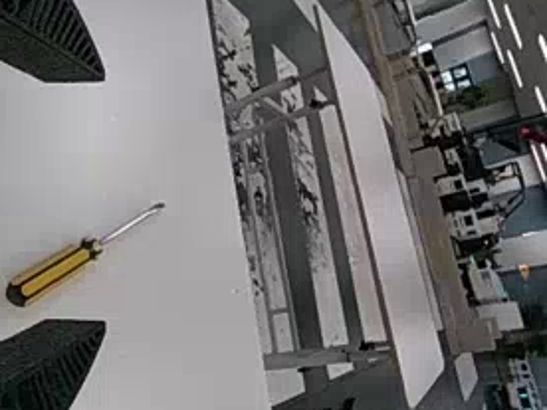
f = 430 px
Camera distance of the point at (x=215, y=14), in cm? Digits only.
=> 240.8
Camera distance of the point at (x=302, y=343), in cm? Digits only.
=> 228.3
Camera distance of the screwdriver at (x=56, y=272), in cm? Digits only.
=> 30.6
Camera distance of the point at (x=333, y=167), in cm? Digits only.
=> 355.6
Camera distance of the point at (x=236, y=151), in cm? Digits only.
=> 216.5
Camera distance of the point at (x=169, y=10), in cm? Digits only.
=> 57.1
